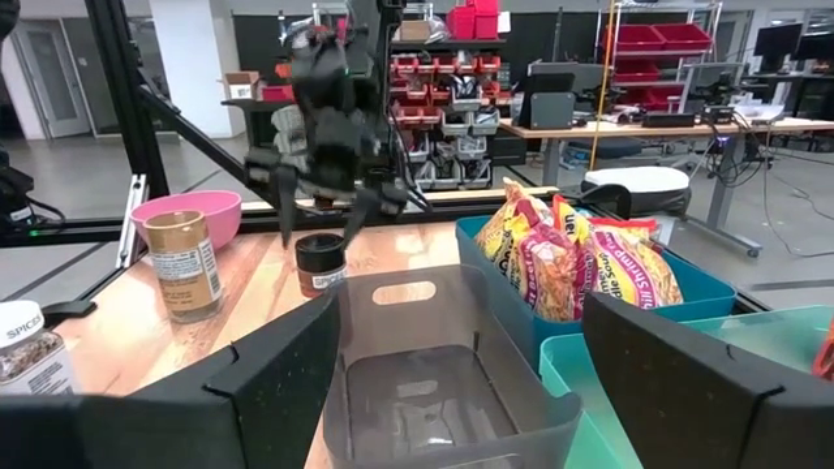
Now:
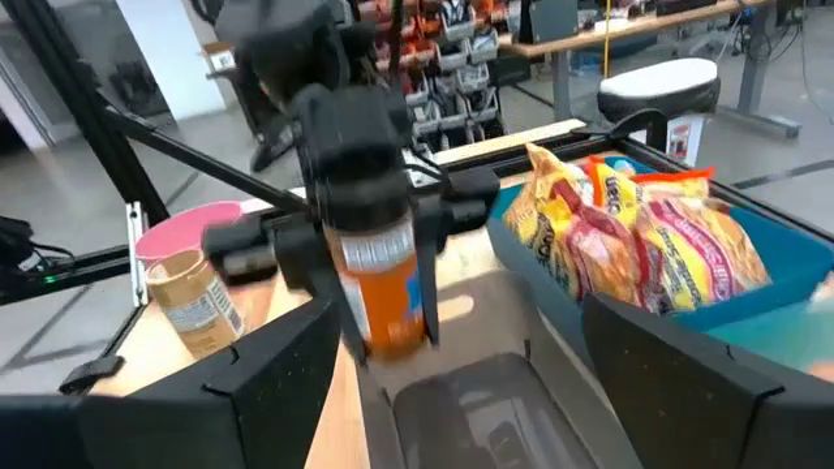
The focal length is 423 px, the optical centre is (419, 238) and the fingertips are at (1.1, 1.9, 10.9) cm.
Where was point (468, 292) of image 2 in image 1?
[432, 279]
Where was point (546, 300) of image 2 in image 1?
[499, 303]
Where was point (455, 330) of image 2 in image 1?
[415, 312]
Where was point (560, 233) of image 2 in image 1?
[518, 241]
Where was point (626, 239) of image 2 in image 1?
[569, 247]
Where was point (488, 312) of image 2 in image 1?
[446, 301]
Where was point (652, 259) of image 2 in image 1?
[588, 266]
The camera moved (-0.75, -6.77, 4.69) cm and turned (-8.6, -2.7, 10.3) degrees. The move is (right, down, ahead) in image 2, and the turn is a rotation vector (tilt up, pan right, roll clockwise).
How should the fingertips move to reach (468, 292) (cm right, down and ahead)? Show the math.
In image 1: (432, 279)
Lens distortion: small
With the camera's turn undone = (432, 279) rotated by (8.6, 2.7, -10.3) degrees = (453, 211)
Parallax in y = 211 - 292 = -81 px
Pixels from centre = 211 - 238 = -27 px
Depth = (focal length * move down - pixels from centre * move ahead) / parallax = (423 * (-6.77) - (-27) * 4.69) / (-81) = (-2863.71 - (-126.63)) / (-81) = -2737.08 / (-81) = 33.8 cm
Right of the camera = (x - centre x) * depth / focal length = (468 - 419) * 33.8 / 423 = 3.9 cm
Down from the camera = (y - centre y) * depth / focal length = (292 - 238) * 33.8 / 423 = 4.3 cm
Offset = (right, down, depth) - fingertips = (3.9, 4.3, 33.8) - (1.1, 1.9, 10.9) = (2.8, 2.4, 22.9) cm
Between the fingers? no
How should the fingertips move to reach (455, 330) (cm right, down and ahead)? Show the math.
In image 1: (415, 312)
Lens distortion: small
With the camera's turn undone = (415, 312) rotated by (8.6, 2.7, -10.3) degrees = (442, 246)
Parallax in y = 246 - 330 = -84 px
Pixels from centre = 246 - 238 = 8 px
Depth = (focal length * move down - pixels from centre * move ahead) / parallax = (423 * (-6.77) - 8 * 4.69) / (-84) = (-2863.71 - 37.52) / (-84) = -2901.23 / (-84) = 34.5 cm
Right of the camera = (x - centre x) * depth / focal length = (455 - 419) * 34.5 / 423 = 2.9 cm
Down from the camera = (y - centre y) * depth / focal length = (330 - 238) * 34.5 / 423 = 7.5 cm
Offset = (right, down, depth) - fingertips = (2.9, 7.5, 34.5) - (1.1, 1.9, 10.9) = (1.8, 5.6, 23.6) cm
Between the fingers? no
